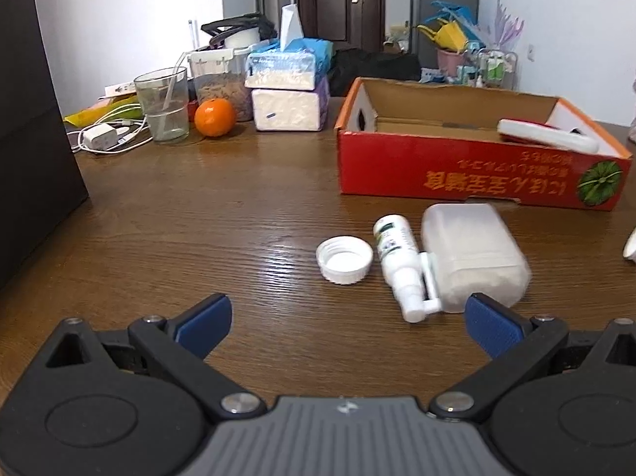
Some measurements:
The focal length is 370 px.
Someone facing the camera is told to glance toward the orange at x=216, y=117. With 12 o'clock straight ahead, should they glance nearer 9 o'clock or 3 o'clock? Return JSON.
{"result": "3 o'clock"}
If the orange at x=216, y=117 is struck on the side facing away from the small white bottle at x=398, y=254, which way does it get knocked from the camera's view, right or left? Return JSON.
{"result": "right"}
